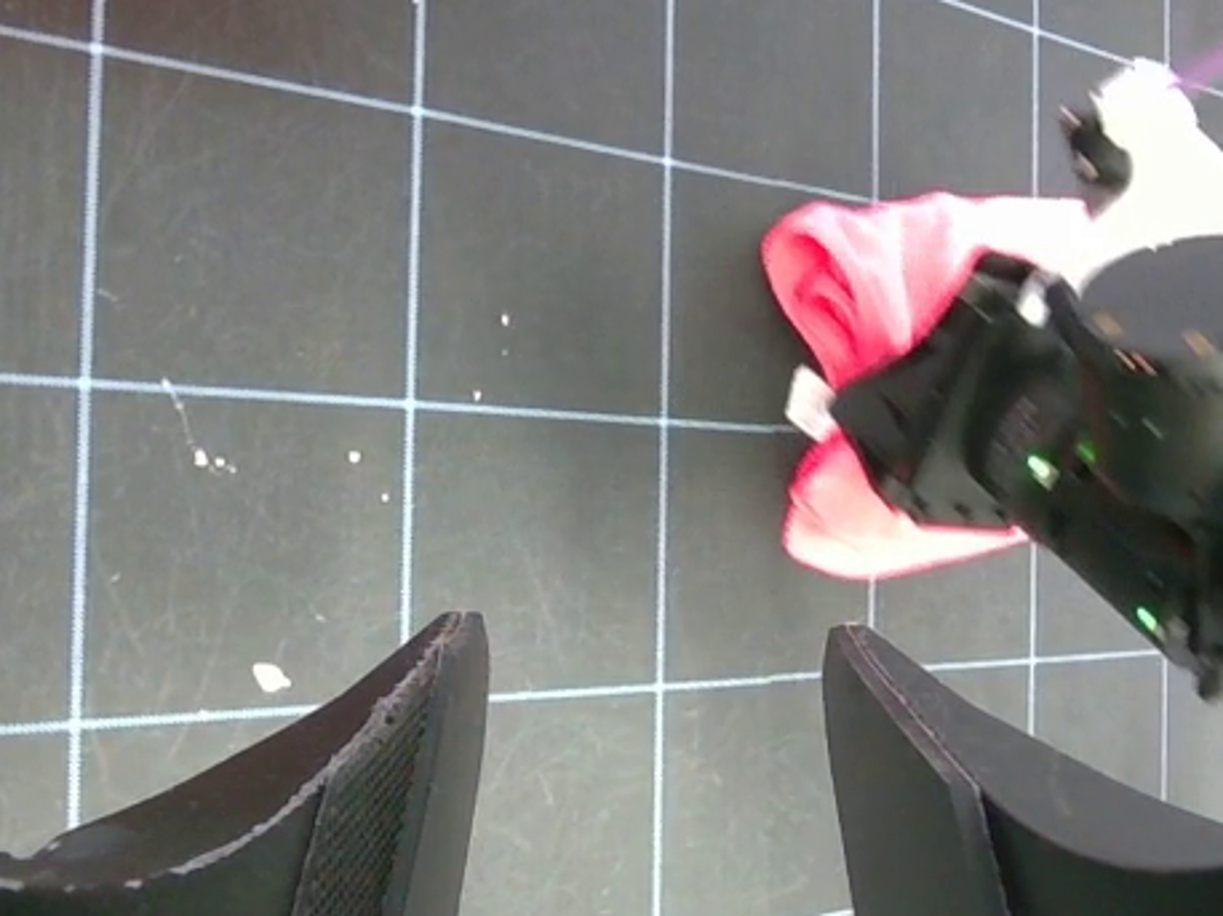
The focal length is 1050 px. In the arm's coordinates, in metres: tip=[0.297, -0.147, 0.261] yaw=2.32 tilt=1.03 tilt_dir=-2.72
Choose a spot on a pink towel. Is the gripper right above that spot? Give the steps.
Pink towel: pixel (863, 276)
Going straight down, the gripper lands at: (322, 602)
Offset right in the image ≈ 0.209 m
Offset up in the image ≈ 0.135 m
Image right, in the arm's axes = (cos(yaw), sin(yaw)) = (cos(2.32), sin(2.32)) = (-0.681, 0.732)
Image up, in the arm's axes = (-sin(yaw), cos(yaw)) = (-0.732, -0.681)
Move = offset right · image right + offset up · image up = 0.209 · (-0.681, 0.732) + 0.135 · (-0.732, -0.681) = (-0.241, 0.061) m
New position = tip + move = (0.297, -0.147) + (-0.241, 0.061) = (0.056, -0.086) m
Length of the move = √((-0.241)² + 0.061²) = 0.249 m
Lined up (within 0.02 m)? 0.249 ≥ 0.02, so no
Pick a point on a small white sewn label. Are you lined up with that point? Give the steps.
Small white sewn label: pixel (810, 396)
Going straight down, the gripper lands at: (322, 602)
Offset right in the image ≈ 0.202 m
Offset up in the image ≈ 0.088 m
Image right, in the arm's axes = (cos(yaw), sin(yaw)) = (cos(2.32), sin(2.32)) = (-0.681, 0.732)
Image up, in the arm's axes = (-sin(yaw), cos(yaw)) = (-0.732, -0.681)
Move = offset right · image right + offset up · image up = 0.202 · (-0.681, 0.732) + 0.088 · (-0.732, -0.681) = (-0.202, 0.088) m
New position = tip + move = (0.297, -0.147) + (-0.202, 0.088) = (0.095, -0.059) m
Length of the move = √((-0.202)² + 0.088²) = 0.220 m
Lined up (within 0.02 m)? 0.220 ≥ 0.02, so no
